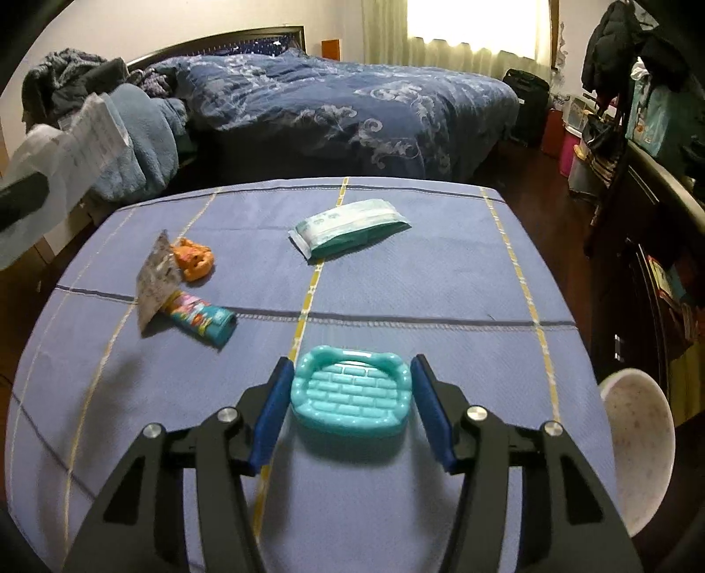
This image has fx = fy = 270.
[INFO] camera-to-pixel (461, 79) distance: 56.7 cm
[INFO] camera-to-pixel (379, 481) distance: 10.4 cm
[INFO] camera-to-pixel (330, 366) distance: 11.9 cm
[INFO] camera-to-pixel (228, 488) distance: 4.4 cm
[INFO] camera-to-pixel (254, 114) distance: 45.6 cm
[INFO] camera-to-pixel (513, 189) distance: 133.2 cm
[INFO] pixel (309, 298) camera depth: 17.6 cm
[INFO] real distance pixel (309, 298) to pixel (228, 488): 13.8 cm
